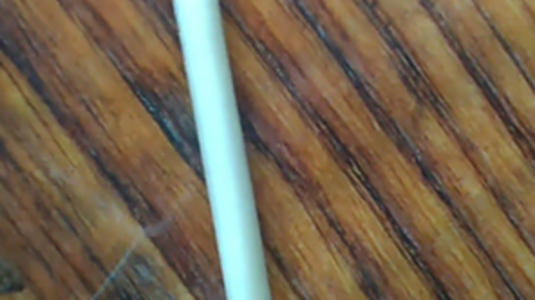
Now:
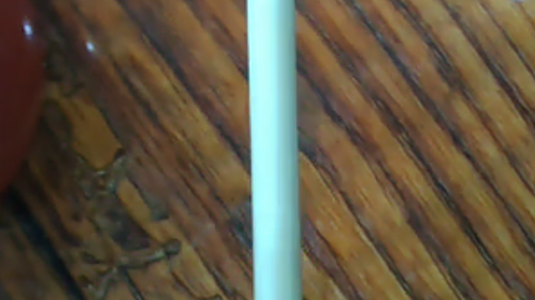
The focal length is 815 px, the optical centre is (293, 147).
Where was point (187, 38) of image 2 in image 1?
[46, 34]
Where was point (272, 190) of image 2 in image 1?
moved
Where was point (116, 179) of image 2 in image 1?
out of view
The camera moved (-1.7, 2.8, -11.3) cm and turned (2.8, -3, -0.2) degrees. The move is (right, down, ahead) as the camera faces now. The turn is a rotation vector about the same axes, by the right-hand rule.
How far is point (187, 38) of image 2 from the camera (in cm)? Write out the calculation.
Same point in image 1: (46, 34)
Lens distortion: small
Corrected for the turn = (46, 34) rotated by (-2.8, 3, 0.2) degrees = (93, 75)
Parallax in x = 93 - 187 = -94 px
Pixels from centre = 93 - 293 = -200 px
Depth = (focal length · move right - pixels from centre · move ahead) / parallax = (815 · (-1.7) - (-200) · (-11.3)) / (-94) = (-1385.5 - 2260) / (-94) = -3645.5 / (-94) = 38.8 cm
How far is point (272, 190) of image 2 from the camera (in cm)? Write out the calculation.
Same point in image 1: it moved, so can't triangulate
Depth by eye ≈ 16.2 cm
